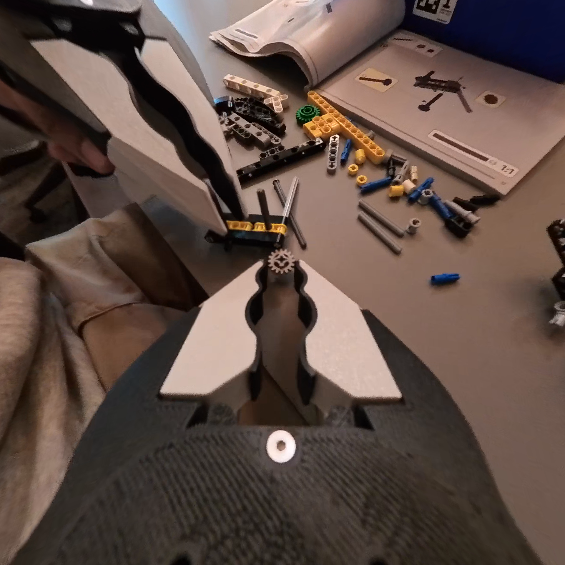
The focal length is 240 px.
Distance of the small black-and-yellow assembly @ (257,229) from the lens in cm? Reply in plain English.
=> 16.2 cm or so.
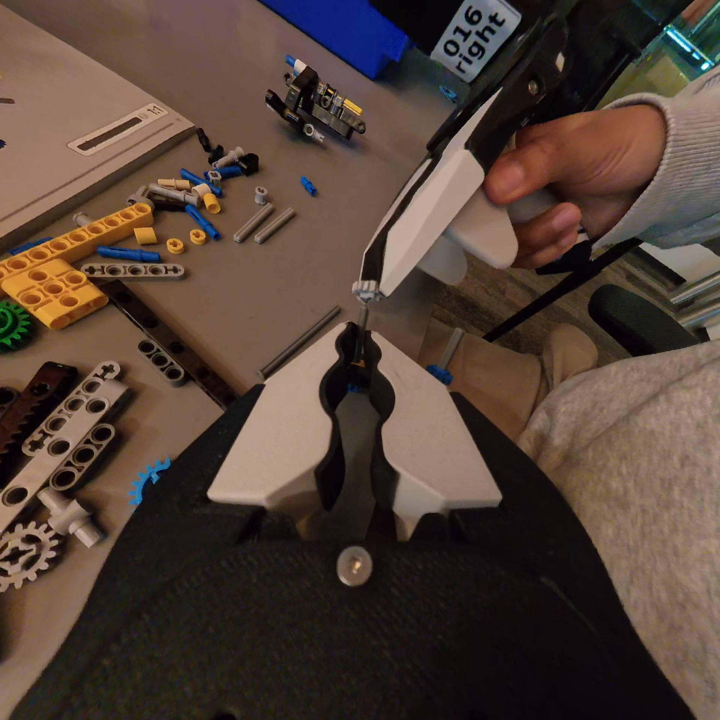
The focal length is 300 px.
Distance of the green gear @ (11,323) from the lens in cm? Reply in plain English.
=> 11.2 cm or so.
